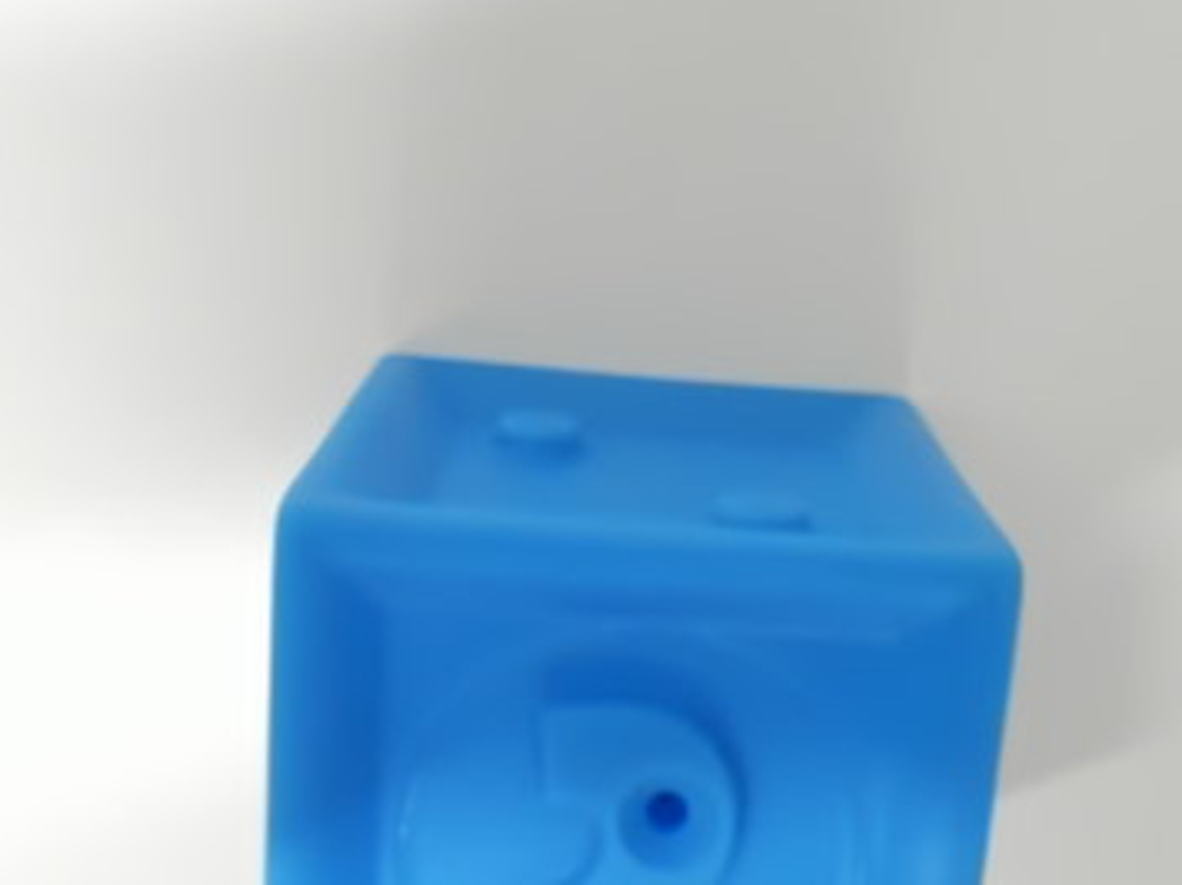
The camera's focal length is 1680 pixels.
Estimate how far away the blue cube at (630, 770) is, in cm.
12.2
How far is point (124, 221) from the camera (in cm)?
16.3
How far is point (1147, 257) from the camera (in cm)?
16.4
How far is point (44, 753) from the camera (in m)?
0.179
